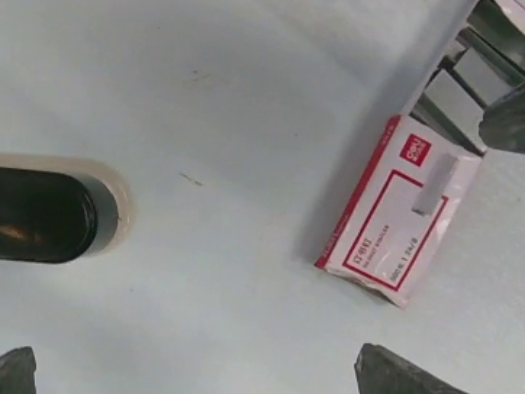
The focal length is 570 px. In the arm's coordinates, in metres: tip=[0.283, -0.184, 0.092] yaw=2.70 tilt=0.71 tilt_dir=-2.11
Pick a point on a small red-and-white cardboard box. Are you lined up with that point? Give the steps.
Small red-and-white cardboard box: at (418, 177)
Going straight down, the gripper lands at: (181, 284)
Error right in the picture ~ 0.094 m
Error up in the picture ~ 0.042 m
Picture right, in the arm's axes = (cos(yaw), sin(yaw)) = (cos(2.70), sin(2.70)) = (-0.904, 0.427)
Picture up, in the arm's axes = (-sin(yaw), cos(yaw)) = (-0.427, -0.904)
Move = error right * picture right + error up * picture up = 0.094 * (-0.904, 0.427) + 0.042 * (-0.427, -0.904) = (-0.103, 0.002) m
Goal = tip + move = (0.283, -0.184) + (-0.103, 0.002) = (0.180, -0.182) m
Length of the move = sqrt((-0.103)**2 + 0.002**2) = 0.103 m
Lined up (within 0.02 m)? 0.103 >= 0.02, so no
